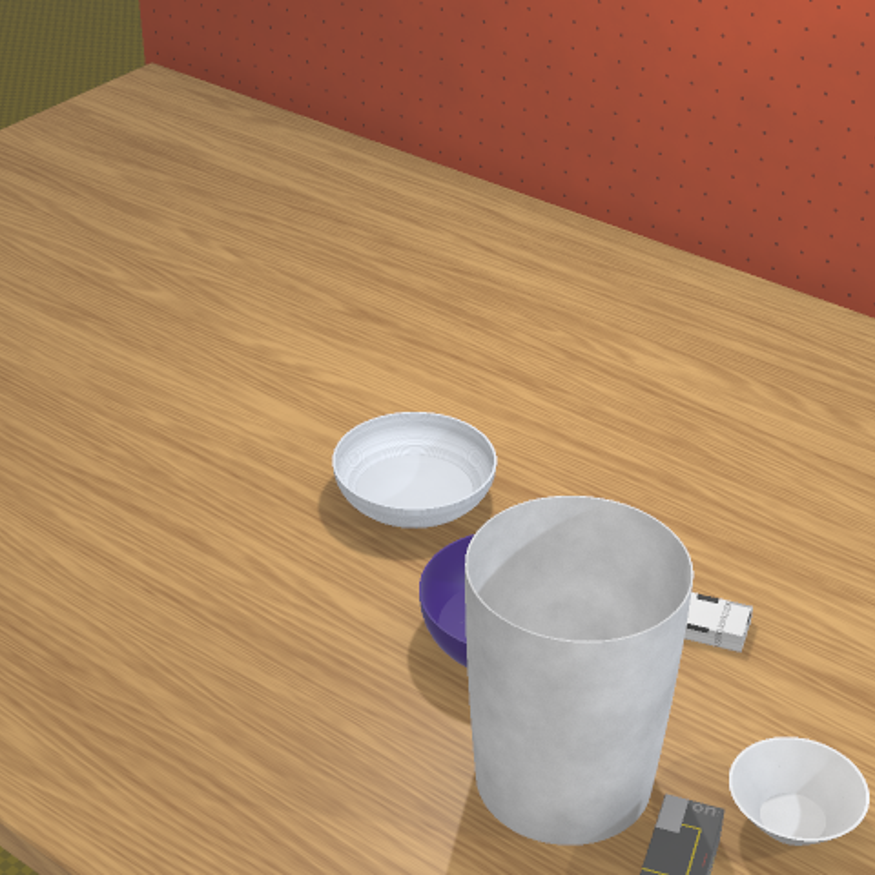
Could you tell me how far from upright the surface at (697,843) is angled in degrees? 90
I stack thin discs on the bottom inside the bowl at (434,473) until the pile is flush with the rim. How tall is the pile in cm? 3.1
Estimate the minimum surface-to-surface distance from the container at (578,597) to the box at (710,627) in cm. 10.1
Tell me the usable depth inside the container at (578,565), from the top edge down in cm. 17.9
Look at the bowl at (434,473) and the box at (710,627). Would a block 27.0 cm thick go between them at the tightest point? Nope
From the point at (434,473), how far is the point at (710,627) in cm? 27.4
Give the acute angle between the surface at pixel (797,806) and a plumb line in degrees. 90
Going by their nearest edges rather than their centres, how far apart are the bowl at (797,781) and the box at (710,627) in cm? 11.3
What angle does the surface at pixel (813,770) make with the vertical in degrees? 37
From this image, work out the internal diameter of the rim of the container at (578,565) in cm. 13.2
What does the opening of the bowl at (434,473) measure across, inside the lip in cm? 12.5
